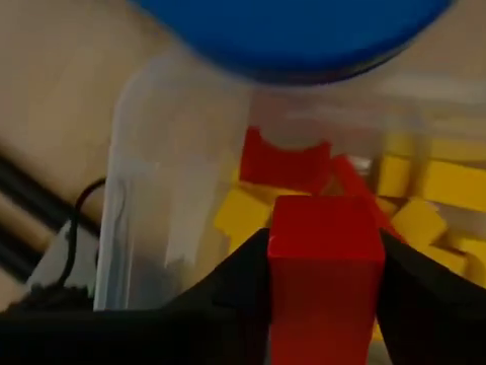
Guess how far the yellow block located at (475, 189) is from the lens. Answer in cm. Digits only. 23.4
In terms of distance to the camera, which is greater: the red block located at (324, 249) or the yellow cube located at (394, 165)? yellow cube
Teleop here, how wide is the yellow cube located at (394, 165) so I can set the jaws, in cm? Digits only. 2.4
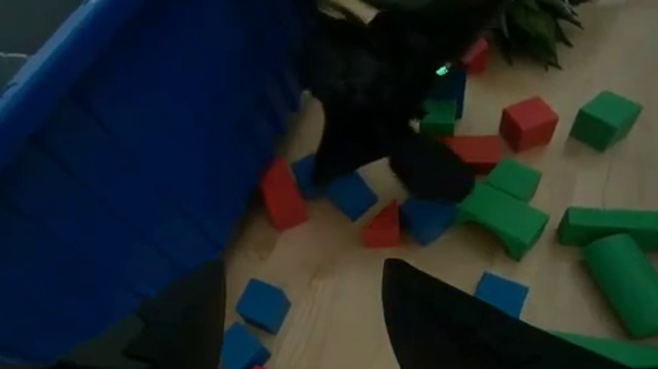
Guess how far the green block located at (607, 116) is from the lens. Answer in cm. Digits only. 32.9
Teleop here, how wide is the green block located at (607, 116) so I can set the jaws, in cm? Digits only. 3.8
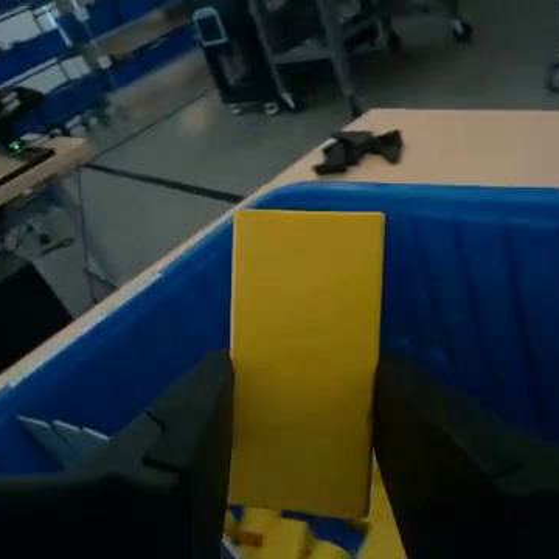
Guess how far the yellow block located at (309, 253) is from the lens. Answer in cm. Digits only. 9.6
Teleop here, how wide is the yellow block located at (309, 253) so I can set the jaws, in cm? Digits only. 2.7
